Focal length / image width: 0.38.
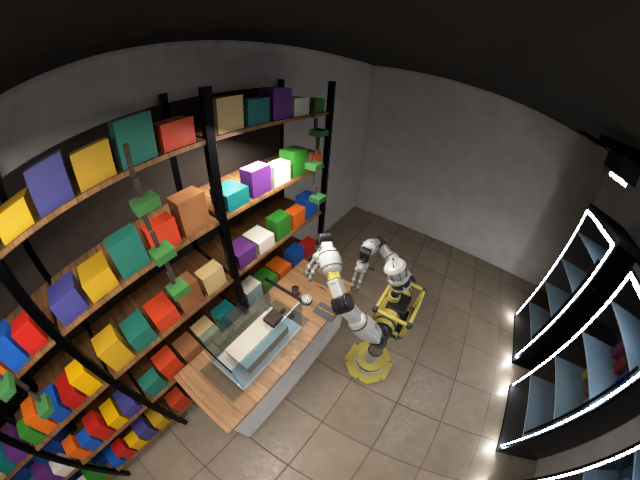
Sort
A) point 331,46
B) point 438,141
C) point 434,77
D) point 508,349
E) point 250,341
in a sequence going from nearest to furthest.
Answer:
1. point 250,341
2. point 331,46
3. point 508,349
4. point 434,77
5. point 438,141

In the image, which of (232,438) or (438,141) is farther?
(438,141)

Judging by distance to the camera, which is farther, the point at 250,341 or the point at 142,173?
the point at 250,341

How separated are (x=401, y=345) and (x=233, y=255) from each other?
7.970ft

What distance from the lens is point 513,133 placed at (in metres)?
2.859

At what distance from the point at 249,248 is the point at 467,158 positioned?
12.967ft

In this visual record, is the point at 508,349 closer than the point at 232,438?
No

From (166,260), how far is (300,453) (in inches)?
89.04

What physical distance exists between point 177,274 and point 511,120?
5.073 meters

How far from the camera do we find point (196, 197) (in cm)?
128.3

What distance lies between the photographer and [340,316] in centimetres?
281.8

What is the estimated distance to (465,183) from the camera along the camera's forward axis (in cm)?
384.9

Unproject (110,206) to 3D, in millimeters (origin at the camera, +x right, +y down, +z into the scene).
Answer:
(-1463, -234, 1224)

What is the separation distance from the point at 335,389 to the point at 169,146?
2.746 m

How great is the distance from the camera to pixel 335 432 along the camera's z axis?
1.968m

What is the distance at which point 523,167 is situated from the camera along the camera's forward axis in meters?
3.014

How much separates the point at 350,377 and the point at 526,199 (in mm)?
4208

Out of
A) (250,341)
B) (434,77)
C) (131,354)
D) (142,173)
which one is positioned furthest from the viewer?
(434,77)

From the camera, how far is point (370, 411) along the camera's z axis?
7.096 feet

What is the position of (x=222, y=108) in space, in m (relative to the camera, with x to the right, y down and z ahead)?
(-0.559, -0.754, 1.162)

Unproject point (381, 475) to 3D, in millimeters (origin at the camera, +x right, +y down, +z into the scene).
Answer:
(624, 2391, 1551)

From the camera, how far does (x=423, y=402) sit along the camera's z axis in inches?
86.95

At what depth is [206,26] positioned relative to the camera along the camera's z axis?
0.913m
